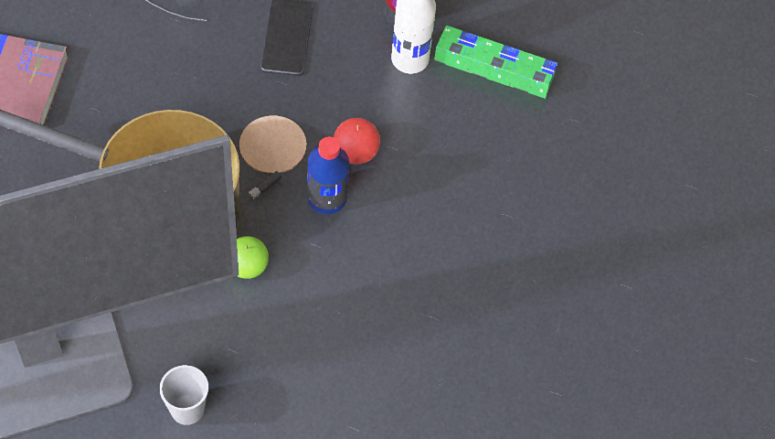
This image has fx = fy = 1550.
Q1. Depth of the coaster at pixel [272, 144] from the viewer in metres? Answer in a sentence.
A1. It's 2.37 m away.

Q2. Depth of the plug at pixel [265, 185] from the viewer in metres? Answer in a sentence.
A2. It's 2.33 m away.

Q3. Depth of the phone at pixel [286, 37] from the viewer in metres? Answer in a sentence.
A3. It's 2.47 m away.

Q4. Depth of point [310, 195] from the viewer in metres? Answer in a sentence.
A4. It's 2.30 m away.

